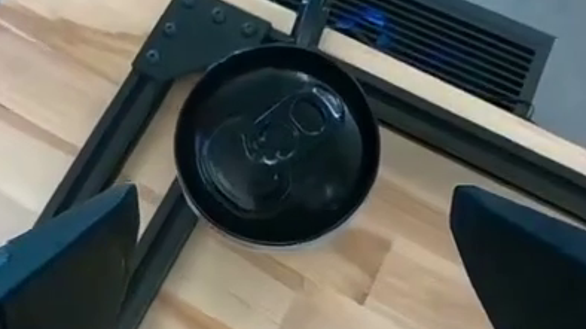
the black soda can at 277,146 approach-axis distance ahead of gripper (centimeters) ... 2.0
